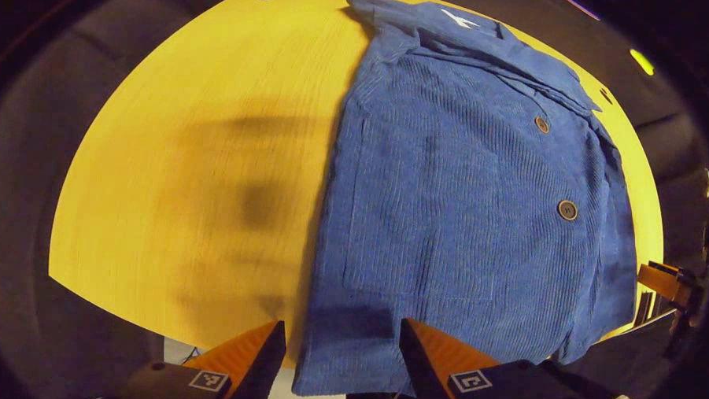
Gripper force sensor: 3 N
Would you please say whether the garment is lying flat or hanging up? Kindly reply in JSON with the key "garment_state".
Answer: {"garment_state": "lying flat"}
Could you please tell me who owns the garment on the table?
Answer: Can't tell from the photo.
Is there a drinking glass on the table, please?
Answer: No, there is no drinking glass on the table.
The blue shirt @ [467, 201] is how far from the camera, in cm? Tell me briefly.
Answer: 16.0cm, roughly.
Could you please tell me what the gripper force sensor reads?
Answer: 3 N
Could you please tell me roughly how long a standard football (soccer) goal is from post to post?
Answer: About 7.32 metres.
